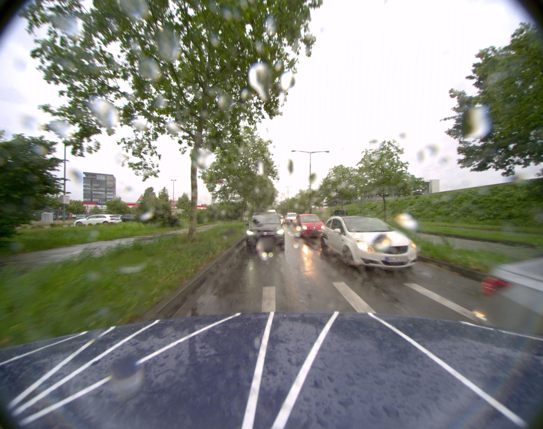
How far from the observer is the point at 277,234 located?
28.5 feet

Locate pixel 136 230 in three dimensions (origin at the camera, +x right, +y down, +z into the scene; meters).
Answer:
(-11.29, 1.15, 15.87)

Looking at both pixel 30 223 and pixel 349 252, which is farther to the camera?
pixel 30 223

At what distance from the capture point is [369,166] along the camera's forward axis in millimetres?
23406

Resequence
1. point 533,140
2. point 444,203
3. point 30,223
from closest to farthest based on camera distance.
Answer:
point 30,223 < point 533,140 < point 444,203

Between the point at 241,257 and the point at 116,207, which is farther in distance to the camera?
the point at 116,207

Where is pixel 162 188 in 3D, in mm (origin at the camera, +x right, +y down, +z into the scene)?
(-19435, -4907, 33618)

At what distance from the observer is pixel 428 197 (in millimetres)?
39343

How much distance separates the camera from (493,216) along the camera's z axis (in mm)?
22773

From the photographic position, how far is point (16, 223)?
7.15m

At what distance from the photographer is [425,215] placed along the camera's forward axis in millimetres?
32943

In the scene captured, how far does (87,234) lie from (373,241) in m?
17.7

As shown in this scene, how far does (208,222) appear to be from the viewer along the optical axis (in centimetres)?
3284

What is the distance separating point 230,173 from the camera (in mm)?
21806

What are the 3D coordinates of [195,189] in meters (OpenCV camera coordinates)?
(-3.58, -1.28, 8.87)

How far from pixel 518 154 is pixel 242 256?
72.0 feet

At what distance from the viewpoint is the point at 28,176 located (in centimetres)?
696

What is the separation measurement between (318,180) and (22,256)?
180ft

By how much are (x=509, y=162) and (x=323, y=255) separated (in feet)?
78.6

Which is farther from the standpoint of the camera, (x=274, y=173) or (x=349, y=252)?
(x=274, y=173)

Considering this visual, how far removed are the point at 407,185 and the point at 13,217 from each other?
29.5 m

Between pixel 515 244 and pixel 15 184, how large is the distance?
2234 cm

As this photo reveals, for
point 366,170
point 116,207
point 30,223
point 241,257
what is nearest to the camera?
point 241,257
